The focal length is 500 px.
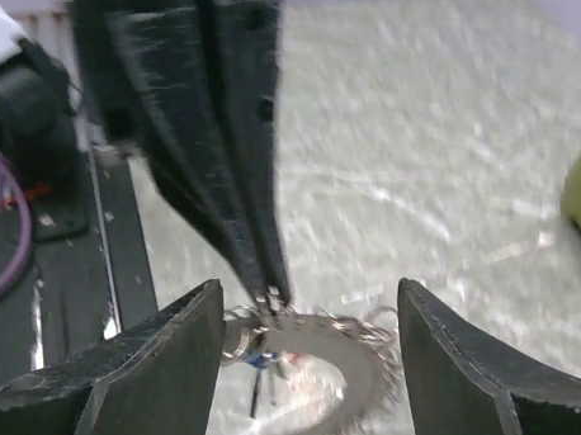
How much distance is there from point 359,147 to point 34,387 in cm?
56.1

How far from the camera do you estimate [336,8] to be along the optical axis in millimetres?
793

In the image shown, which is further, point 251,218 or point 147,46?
point 251,218

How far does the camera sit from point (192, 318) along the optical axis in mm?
114

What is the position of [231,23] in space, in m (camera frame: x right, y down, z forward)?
(-0.018, -0.060, 0.156)

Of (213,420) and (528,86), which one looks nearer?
(213,420)

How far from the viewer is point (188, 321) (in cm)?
11.1

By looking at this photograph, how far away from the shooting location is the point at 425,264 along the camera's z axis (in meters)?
0.51

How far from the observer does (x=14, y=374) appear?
1.406 ft

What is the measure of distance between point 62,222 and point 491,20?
707 mm

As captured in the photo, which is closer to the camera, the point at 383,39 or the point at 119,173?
the point at 119,173

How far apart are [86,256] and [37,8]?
0.43m

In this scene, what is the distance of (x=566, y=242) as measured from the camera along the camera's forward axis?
21.19 inches

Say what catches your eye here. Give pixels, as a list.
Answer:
- keyring (358, 393)

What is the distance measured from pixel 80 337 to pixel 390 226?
1.061ft

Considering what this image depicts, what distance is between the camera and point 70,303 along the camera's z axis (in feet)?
1.55

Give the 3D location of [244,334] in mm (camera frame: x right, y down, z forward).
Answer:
(-18, 47, 203)

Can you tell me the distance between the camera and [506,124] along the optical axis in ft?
2.13
